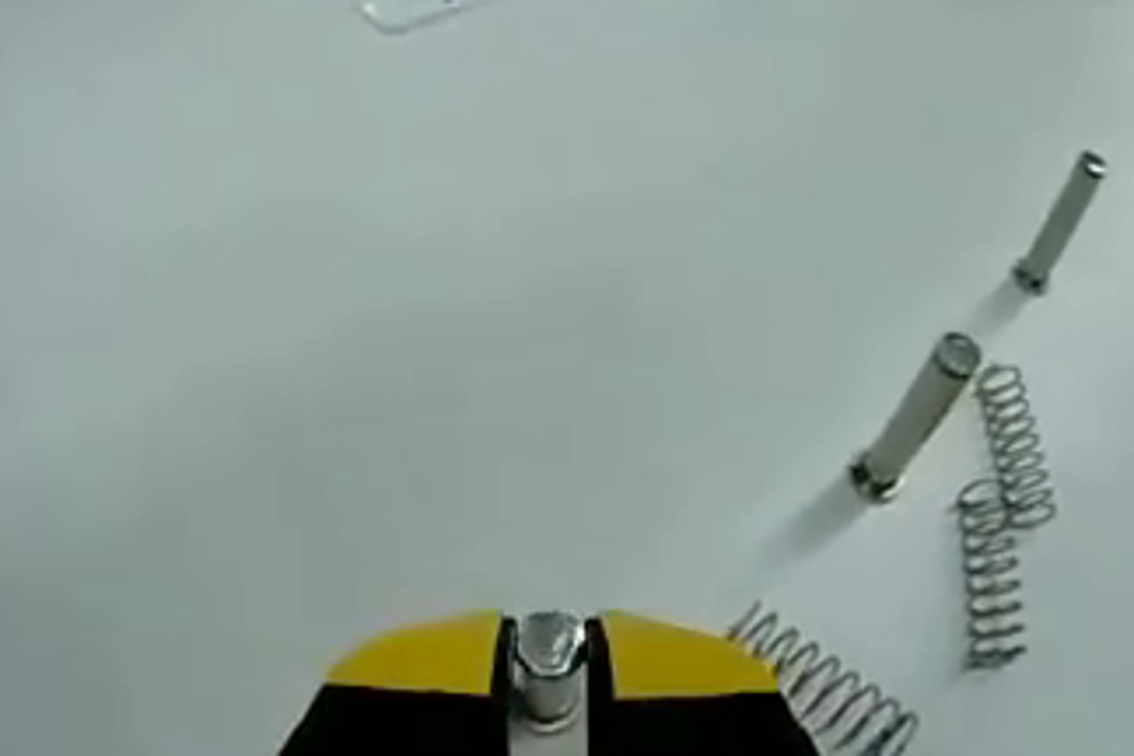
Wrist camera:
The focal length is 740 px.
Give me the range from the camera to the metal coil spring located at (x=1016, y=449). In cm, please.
Roughly 19.2 cm from the viewpoint.

